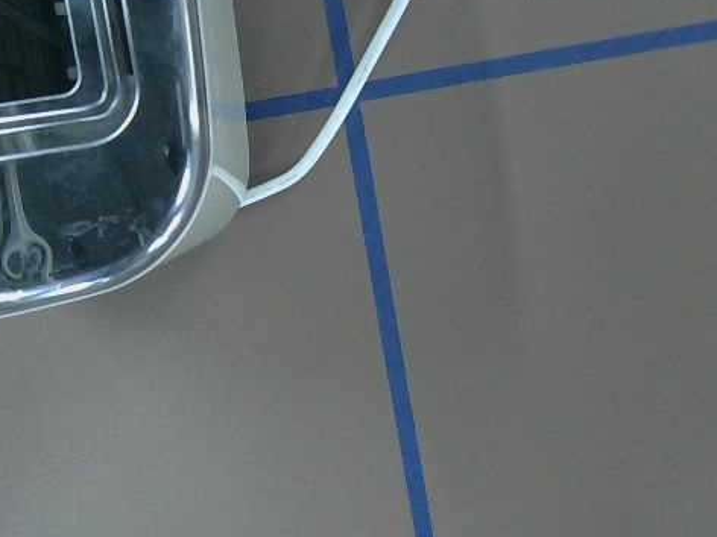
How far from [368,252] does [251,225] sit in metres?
0.064

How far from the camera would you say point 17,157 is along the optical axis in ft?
0.606

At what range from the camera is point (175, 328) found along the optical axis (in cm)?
37.8

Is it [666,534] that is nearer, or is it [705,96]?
[705,96]

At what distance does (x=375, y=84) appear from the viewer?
36.8 centimetres

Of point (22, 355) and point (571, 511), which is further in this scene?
point (571, 511)

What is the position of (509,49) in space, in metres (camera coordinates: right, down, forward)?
(0.079, -0.115, 0.372)

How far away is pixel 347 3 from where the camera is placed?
0.362 meters

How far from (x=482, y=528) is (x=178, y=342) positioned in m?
0.200

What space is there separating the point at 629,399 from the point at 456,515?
115mm

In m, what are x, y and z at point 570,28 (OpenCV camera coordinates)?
(0.111, -0.126, 0.373)

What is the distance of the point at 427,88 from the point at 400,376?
15.6cm

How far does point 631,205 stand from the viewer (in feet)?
1.272

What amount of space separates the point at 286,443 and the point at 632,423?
0.631 feet

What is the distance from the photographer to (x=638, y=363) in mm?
399

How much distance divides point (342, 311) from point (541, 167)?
0.131 m

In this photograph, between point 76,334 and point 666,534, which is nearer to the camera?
point 76,334

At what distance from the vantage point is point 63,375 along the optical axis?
1.233 ft

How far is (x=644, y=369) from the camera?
400mm

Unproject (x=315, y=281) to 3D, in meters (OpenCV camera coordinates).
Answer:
(-0.023, 0.007, 0.380)

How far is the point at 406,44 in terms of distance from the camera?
1.205 feet
